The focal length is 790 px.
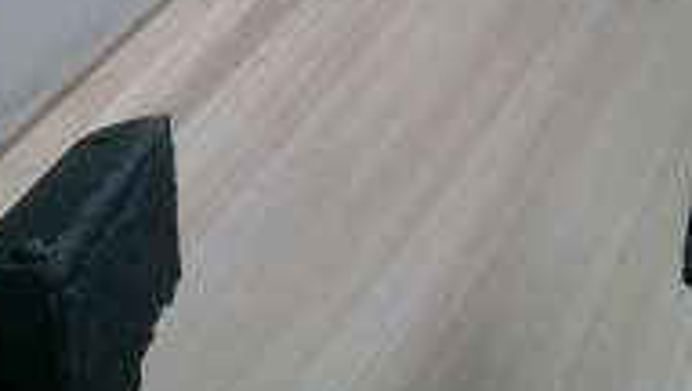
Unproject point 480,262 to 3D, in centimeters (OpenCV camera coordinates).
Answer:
(3.0, 1.5, 17.8)

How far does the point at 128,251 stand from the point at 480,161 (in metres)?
0.13

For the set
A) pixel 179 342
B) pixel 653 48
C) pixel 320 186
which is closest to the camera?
pixel 179 342

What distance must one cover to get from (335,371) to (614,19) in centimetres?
13.0

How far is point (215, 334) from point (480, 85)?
0.09m

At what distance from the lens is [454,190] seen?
0.19m

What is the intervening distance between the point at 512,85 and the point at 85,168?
147mm

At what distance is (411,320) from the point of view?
0.558 ft

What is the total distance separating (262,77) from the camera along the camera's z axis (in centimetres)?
20.6

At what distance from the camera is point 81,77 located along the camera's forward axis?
204 millimetres

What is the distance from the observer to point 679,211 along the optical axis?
0.609 ft

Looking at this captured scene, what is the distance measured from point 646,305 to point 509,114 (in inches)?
2.29

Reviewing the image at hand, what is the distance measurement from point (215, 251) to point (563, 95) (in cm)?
9.8

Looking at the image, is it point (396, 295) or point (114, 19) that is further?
point (114, 19)

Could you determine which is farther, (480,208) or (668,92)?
(668,92)

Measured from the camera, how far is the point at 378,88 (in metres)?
0.20

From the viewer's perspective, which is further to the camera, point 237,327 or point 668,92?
point 668,92

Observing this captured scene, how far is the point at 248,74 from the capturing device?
206 mm

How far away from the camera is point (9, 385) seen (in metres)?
0.07

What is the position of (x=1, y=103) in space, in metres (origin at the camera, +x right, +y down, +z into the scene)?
(-0.076, -0.021, 0.174)

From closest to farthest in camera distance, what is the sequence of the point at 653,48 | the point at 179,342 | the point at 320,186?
the point at 179,342
the point at 320,186
the point at 653,48

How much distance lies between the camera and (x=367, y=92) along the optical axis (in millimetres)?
204

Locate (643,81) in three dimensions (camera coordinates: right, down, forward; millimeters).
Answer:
(80, -31, 208)
